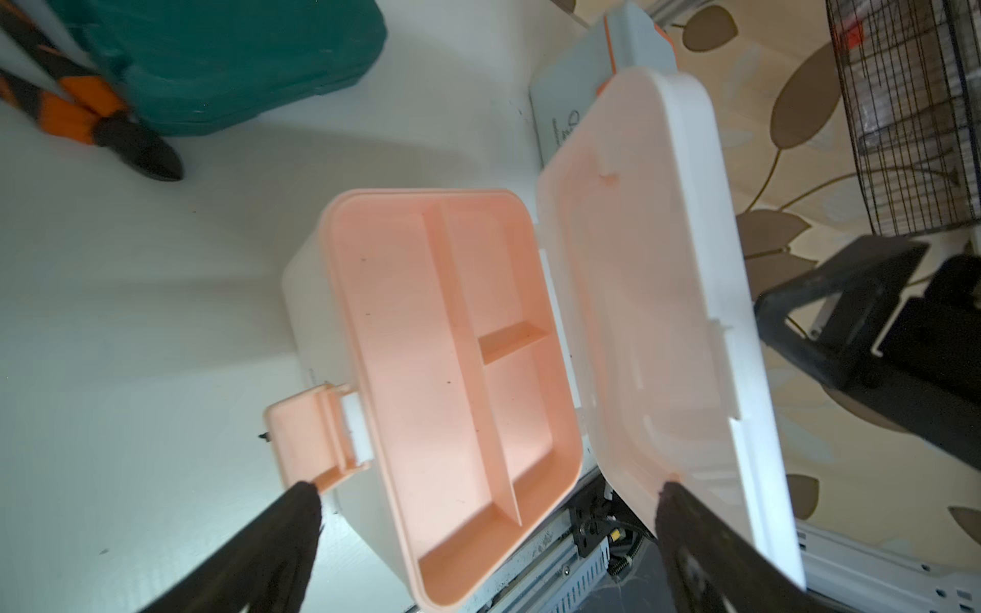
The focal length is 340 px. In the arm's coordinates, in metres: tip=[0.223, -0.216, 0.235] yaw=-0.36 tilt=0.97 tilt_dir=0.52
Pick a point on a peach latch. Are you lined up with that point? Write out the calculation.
Peach latch: pixel (313, 430)
Spot straight below the gripper: (349, 451)
Error right in the picture: about -0.014 m
Error up in the picture: about 0.010 m
Picture right, in the arm's axes = (cos(yaw), sin(yaw)) = (cos(-0.36), sin(-0.36)) = (0.936, -0.352)
Picture up, in the arm's axes = (-sin(yaw), cos(yaw)) = (0.352, 0.936)
Move = error right * picture right + error up * picture up = -0.014 * (0.936, -0.352) + 0.010 * (0.352, 0.936) = (-0.010, 0.014) m
Goal = tip + move = (0.223, -0.216) + (-0.010, 0.014) = (0.213, -0.202) m
Distance to move = sqrt((-0.010)^2 + 0.014^2) = 0.017 m
Lined up (within 0.02 m)? 0.017 < 0.02, so yes
